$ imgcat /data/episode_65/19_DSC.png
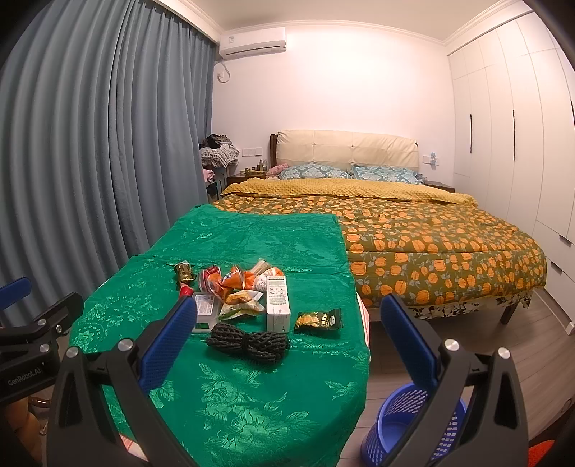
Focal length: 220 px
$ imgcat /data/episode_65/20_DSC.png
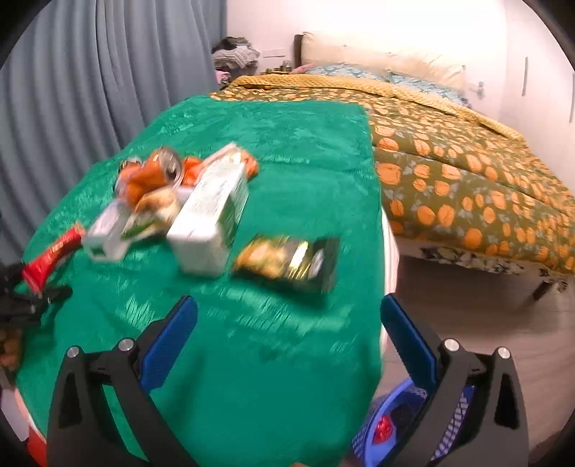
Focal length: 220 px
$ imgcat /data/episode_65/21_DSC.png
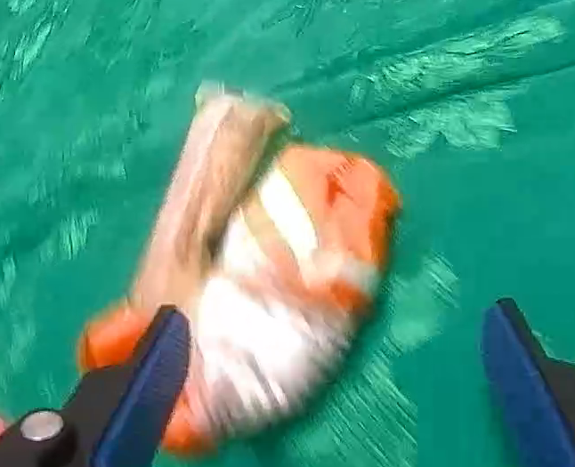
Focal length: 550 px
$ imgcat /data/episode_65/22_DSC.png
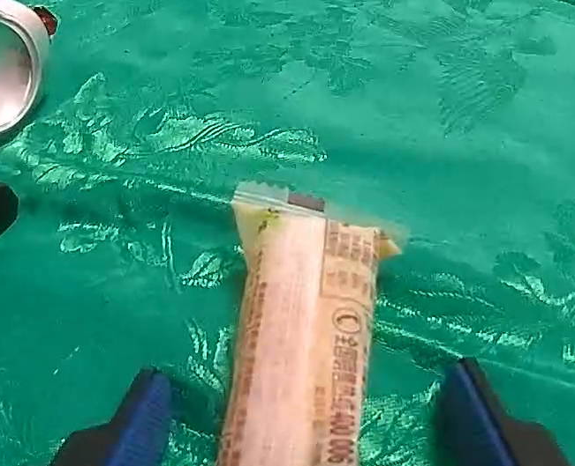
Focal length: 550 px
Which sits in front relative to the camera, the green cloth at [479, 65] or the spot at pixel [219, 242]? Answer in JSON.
{"answer": "spot at pixel [219, 242]"}
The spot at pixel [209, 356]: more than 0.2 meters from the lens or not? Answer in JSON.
{"answer": false}
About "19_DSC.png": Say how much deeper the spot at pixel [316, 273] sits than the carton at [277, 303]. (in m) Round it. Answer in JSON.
{"answer_m": 0.17}
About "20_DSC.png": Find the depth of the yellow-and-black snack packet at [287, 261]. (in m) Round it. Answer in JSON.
{"answer_m": 0.16}
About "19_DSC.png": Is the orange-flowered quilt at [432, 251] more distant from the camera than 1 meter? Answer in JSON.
{"answer": false}
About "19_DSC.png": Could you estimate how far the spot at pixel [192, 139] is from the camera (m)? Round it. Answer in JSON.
{"answer_m": 1.89}
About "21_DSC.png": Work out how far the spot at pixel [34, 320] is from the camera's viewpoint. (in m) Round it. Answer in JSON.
{"answer_m": 0.24}
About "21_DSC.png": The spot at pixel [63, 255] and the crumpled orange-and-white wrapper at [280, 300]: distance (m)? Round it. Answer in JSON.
{"answer_m": 0.16}
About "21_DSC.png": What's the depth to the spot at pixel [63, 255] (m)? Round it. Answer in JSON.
{"answer_m": 0.25}
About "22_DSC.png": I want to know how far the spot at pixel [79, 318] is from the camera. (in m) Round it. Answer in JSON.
{"answer_m": 0.13}
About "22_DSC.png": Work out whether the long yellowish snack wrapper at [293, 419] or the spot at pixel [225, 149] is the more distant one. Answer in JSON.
{"answer": "spot at pixel [225, 149]"}
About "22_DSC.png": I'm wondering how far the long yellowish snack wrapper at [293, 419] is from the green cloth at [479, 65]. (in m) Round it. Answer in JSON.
{"answer_m": 0.18}
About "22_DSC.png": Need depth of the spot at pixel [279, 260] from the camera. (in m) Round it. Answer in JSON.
{"answer_m": 0.11}
